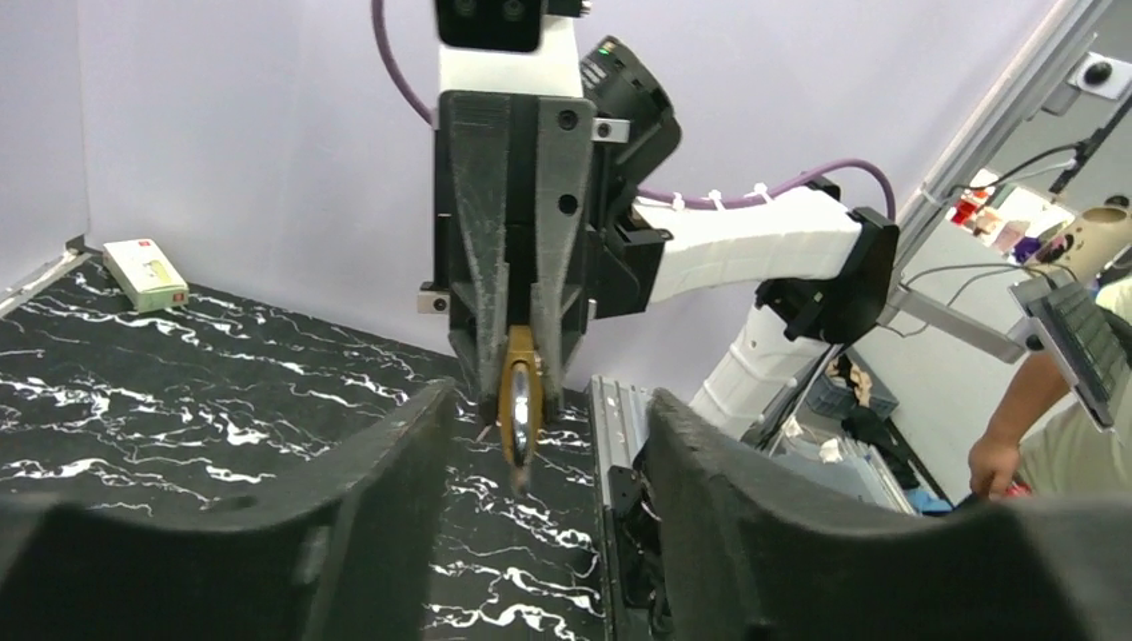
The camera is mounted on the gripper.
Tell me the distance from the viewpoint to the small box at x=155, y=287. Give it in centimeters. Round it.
About 70 cm.
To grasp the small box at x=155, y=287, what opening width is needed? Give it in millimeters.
About 63 mm.
